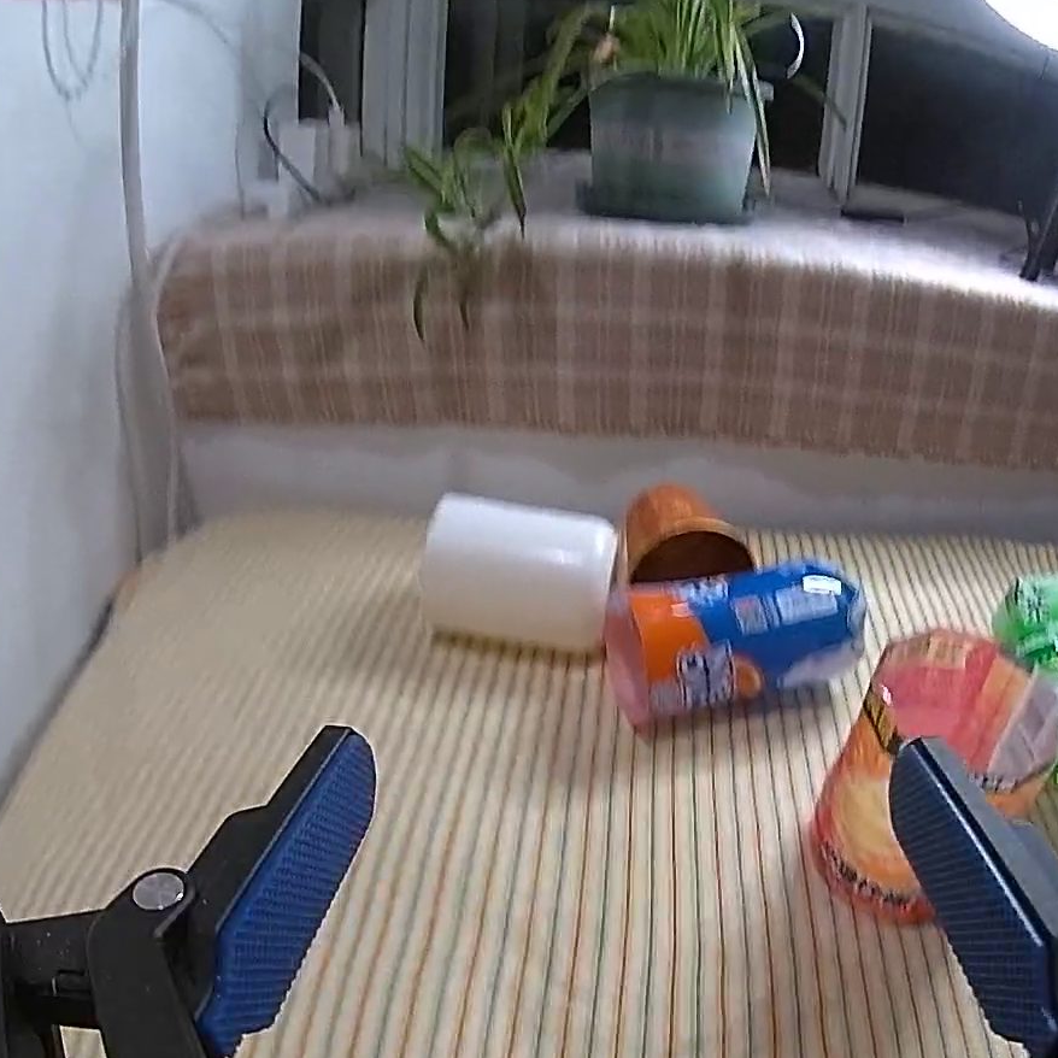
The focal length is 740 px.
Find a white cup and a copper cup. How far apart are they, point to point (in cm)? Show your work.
White cup: at (509, 571), depth: about 36.5 cm
Copper cup: at (676, 539), depth: about 38.8 cm
Offset in the image plane: about 8.6 cm
Depth offset = 38.8 - 36.5 = 2.3 cm
Distance = sqrt(offset in the image plane^2 + depth offset^2) = sqrt(8.6^2 + 2.3^2) = 8.9 cm
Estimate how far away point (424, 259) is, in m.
0.43
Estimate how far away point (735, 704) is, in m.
0.37
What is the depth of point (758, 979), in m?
0.24
